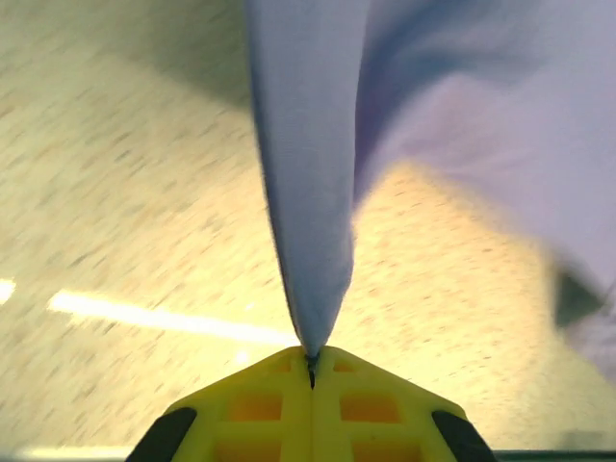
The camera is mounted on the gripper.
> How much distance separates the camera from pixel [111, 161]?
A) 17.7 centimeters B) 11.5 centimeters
A) 17.7 centimeters
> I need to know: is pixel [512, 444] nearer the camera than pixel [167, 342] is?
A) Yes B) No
B) No
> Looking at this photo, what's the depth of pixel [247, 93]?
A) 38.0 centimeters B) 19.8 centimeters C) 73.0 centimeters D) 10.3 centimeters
B) 19.8 centimeters
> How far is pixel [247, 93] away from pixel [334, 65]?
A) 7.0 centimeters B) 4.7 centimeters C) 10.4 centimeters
B) 4.7 centimeters
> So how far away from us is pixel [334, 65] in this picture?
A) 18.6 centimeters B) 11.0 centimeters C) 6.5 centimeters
A) 18.6 centimeters
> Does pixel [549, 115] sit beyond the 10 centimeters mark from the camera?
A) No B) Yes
B) Yes
